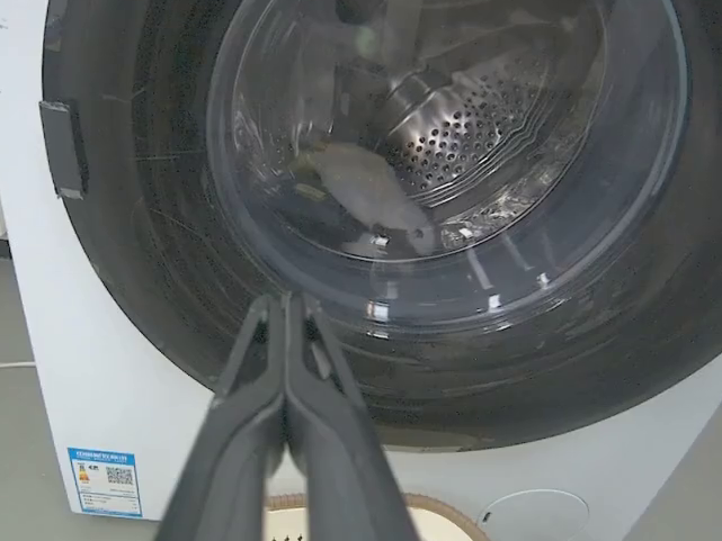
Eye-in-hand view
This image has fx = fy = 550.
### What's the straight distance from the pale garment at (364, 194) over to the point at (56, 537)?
About 52.4 cm

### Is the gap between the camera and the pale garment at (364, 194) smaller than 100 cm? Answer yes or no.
Yes

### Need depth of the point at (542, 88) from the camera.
About 39.5 cm

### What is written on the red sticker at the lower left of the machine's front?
The sticker at the lower left isn't red; it is blue and white.

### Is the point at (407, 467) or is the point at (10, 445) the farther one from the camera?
The point at (10, 445)

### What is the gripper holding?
The gripper isn't holding anything.

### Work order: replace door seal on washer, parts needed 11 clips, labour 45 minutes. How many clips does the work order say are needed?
The work order says 11 clips are needed.

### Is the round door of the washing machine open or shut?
The washing machine's round door is shut.

